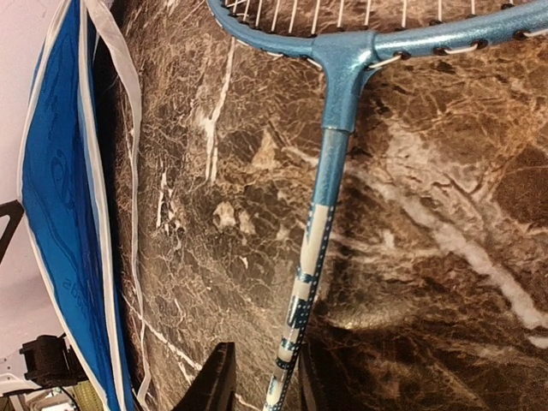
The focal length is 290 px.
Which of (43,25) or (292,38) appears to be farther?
(43,25)

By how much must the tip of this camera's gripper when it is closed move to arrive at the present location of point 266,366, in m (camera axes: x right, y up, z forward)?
(0.000, -0.017, 0.020)

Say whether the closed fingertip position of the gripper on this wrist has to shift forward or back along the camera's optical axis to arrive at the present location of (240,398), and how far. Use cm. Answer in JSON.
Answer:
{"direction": "back", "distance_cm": 3.2}

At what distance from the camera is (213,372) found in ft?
0.24

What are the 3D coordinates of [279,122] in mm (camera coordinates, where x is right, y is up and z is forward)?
(5, 29, 100)

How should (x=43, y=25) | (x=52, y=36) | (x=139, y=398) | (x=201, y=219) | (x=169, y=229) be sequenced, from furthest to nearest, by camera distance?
(x=43, y=25) → (x=139, y=398) → (x=52, y=36) → (x=169, y=229) → (x=201, y=219)

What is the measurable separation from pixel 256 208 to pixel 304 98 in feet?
0.15

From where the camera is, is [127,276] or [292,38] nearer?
[292,38]

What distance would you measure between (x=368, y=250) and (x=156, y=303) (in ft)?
0.58

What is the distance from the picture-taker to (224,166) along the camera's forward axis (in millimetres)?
125

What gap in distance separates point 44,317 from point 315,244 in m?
0.74

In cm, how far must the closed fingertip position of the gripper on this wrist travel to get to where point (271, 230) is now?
4.5

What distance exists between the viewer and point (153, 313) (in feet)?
0.69

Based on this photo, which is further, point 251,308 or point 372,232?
point 251,308

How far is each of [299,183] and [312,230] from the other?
26 mm

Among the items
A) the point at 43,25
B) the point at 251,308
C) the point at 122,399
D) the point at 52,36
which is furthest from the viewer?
the point at 43,25

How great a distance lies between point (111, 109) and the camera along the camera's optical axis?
27.3 centimetres

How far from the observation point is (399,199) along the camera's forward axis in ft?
0.23

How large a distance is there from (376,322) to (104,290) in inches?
10.56

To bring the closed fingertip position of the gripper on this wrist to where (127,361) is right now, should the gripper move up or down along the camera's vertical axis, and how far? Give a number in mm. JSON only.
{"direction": "down", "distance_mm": 151}

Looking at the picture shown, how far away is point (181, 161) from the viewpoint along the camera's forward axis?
0.15 metres

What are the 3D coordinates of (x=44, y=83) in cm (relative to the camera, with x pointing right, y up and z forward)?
(-22.2, 12.3, 21.9)

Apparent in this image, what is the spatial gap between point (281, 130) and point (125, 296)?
10.11 inches

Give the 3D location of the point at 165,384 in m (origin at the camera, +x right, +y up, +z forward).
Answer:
(-0.088, -0.156, 0.215)

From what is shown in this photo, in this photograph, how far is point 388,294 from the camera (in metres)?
0.07

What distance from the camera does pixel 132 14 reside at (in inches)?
9.19

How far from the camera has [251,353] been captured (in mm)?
120
